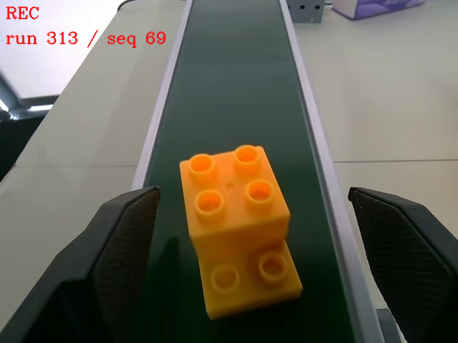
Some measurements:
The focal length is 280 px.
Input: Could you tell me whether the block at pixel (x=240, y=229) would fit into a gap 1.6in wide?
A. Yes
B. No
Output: A
